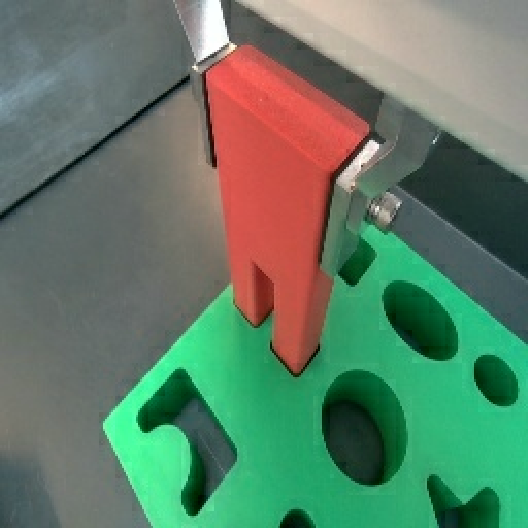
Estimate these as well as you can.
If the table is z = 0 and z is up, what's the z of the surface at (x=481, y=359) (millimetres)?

44

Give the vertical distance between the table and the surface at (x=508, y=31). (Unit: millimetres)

227

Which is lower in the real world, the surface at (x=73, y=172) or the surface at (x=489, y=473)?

surface at (x=73, y=172)

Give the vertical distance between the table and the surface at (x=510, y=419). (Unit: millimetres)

50

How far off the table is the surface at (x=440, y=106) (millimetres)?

214

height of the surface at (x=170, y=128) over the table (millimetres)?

0

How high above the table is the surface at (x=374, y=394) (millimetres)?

30

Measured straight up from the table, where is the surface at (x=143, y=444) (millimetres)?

49

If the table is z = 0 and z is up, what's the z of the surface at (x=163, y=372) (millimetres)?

49

